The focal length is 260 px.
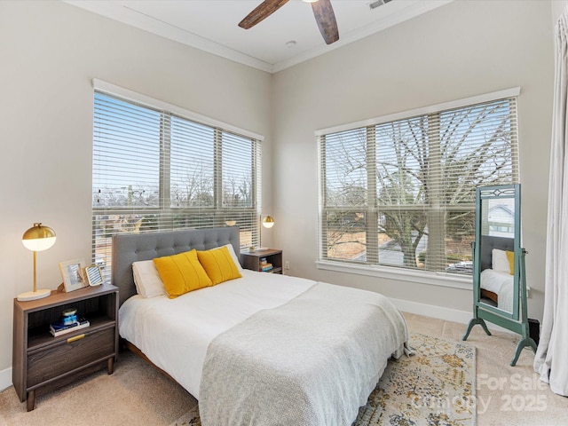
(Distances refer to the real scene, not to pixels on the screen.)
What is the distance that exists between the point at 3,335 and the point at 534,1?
565 cm

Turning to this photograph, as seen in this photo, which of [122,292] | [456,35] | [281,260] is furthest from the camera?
[281,260]

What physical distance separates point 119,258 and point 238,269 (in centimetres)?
124

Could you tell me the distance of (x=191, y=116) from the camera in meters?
3.37

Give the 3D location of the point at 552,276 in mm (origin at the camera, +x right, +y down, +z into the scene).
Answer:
(2183, 516, 2152)

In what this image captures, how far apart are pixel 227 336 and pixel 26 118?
245 centimetres

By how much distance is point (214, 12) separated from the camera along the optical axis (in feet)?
10.2

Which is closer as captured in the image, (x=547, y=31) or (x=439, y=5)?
(x=547, y=31)

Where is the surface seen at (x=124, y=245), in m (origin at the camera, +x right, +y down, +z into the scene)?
(-1.54, 0.31, 2.56)

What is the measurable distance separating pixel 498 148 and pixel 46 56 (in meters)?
4.44

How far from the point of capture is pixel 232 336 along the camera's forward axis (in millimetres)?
1623

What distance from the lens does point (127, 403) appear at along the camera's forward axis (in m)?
1.88

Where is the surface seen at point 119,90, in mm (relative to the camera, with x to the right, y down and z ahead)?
(-1698, -1268, 2730)

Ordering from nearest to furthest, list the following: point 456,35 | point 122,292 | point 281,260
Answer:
1. point 122,292
2. point 456,35
3. point 281,260

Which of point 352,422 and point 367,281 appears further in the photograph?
point 367,281

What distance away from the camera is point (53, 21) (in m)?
2.38

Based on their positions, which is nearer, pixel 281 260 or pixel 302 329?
pixel 302 329

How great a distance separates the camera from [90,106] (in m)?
2.55

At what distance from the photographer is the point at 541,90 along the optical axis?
8.52ft

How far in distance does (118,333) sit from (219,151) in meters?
2.47

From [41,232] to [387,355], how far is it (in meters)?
2.74

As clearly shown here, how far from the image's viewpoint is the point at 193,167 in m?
3.42

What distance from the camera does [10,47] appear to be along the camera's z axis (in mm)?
2156
